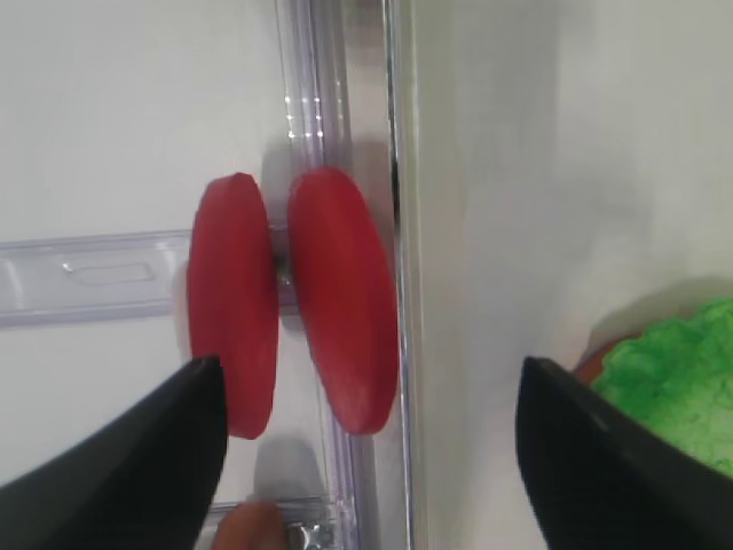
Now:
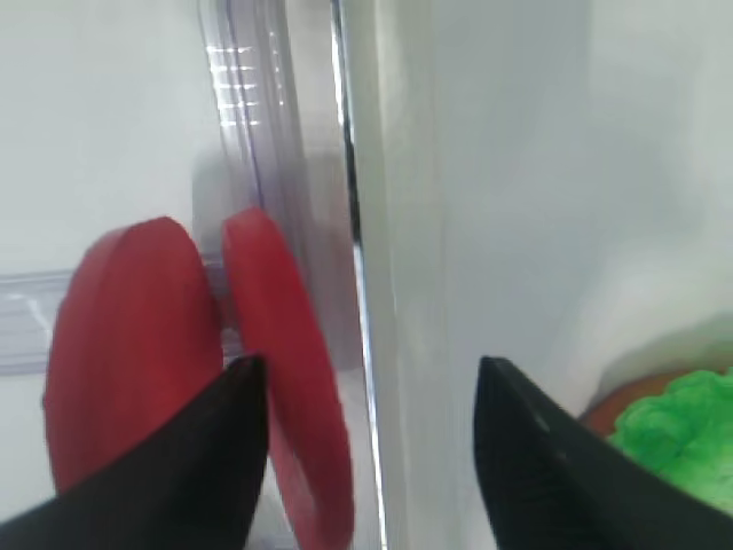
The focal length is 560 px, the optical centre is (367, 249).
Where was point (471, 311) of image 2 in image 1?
[482, 273]
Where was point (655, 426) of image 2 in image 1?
[635, 366]
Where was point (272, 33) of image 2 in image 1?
[331, 44]
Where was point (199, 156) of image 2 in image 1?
[269, 140]
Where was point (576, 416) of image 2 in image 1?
[571, 369]
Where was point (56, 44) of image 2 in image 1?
[167, 50]
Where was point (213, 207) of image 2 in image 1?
[277, 182]
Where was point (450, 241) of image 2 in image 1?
[465, 212]
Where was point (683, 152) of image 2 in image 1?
[649, 141]
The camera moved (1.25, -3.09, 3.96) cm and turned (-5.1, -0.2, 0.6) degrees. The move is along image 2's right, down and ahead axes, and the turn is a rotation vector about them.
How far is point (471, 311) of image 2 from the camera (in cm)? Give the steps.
In image 1: (482, 273)
Lens distortion: small
With the camera's turn undone = (482, 273) rotated by (5.1, 0.2, -0.6) degrees = (484, 222)
Disparity in y = 222 − 311 = -89 px
Pixels from centre = 222 − 249 = -27 px
Depth = (focal length × move down − pixels from centre × move ahead) ÷ disparity = (560 × (-3.09) − (-27) × 3.96) ÷ (-89) = (-1730.4 − (-106.92)) ÷ (-89) = -1623.48 ÷ (-89) = 18.2 cm
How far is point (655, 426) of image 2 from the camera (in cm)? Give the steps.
In image 1: (635, 366)
Lens distortion: small
With the camera's turn undone = (635, 366) rotated by (5.1, 0.2, -0.6) degrees = (635, 312)
Disparity in y = 312 − 426 = -114 px
Pixels from centre = 312 − 249 = 63 px
Depth = (focal length × move down − pixels from centre × move ahead) ÷ disparity = (560 × (-3.09) − 63 × 3.96) ÷ (-114) = (-1730.4 − 249.48) ÷ (-114) = -1979.88 ÷ (-114) = 17.4 cm
